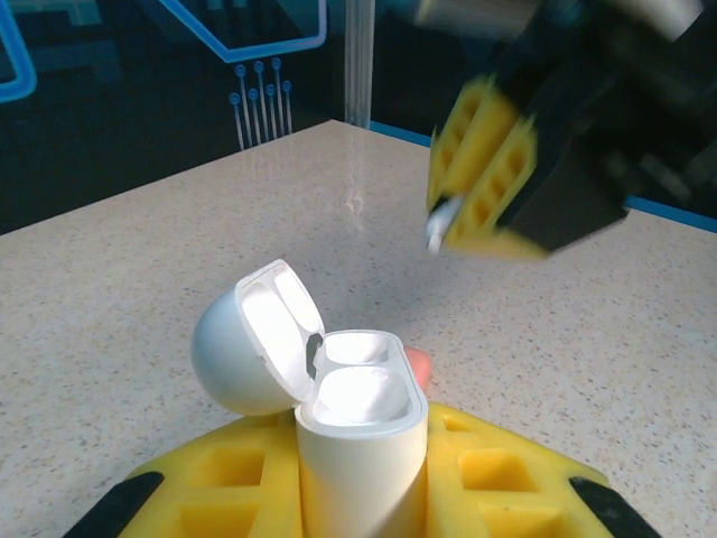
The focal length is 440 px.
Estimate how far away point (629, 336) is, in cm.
39.4
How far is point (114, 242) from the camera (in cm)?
50.5
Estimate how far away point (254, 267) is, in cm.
47.0
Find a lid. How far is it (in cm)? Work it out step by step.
Position in the image: (258, 339)
Edges: (227, 291), (294, 405)
Apparent span = √((294 − 227)² + (405 − 291)²) = 132 px
True span ≈ 2.0 cm
Distance from the camera = focal length × true span ÷ apparent span = 440 × 2.0 ÷ 132 = 6.7 cm
